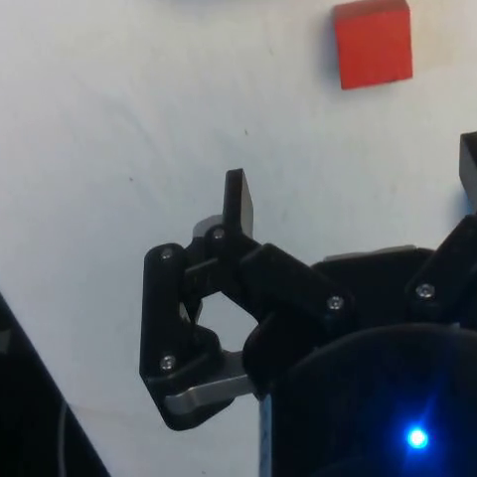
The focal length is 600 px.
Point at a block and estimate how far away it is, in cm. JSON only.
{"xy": [373, 34], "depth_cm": 40.4}
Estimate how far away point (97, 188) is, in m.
0.539
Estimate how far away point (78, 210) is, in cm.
55.3
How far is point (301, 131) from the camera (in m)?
0.497
